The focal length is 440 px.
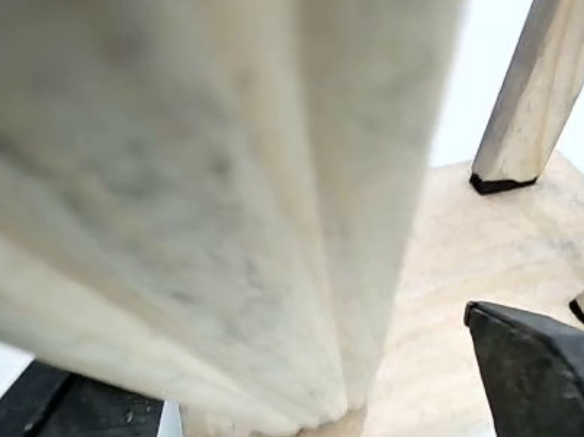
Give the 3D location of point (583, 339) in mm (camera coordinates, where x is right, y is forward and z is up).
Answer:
(46, 64, -19)

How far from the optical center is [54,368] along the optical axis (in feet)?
0.213

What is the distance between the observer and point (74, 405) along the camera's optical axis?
0.061 metres

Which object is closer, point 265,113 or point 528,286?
point 265,113

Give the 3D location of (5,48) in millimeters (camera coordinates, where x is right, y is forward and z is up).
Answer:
(-22, 39, 13)

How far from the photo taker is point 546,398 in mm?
62

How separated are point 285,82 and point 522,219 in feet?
0.705

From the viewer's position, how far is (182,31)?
0.041 meters

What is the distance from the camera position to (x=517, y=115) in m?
0.211

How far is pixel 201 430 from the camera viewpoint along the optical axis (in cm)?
14.7

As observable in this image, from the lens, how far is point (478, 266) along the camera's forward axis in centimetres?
20.4

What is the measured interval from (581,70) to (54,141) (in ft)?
0.736

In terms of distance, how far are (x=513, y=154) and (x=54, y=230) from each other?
0.742 ft

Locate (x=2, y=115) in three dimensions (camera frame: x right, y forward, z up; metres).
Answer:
(-0.025, 0.042, 0.008)

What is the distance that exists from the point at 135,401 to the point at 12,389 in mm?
19

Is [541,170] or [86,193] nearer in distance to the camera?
[86,193]

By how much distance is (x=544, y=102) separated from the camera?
209 mm

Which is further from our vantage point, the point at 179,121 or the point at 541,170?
the point at 541,170

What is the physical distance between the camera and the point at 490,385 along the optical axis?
0.271 ft

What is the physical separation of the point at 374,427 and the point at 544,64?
0.554 ft

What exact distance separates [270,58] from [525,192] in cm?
23.4
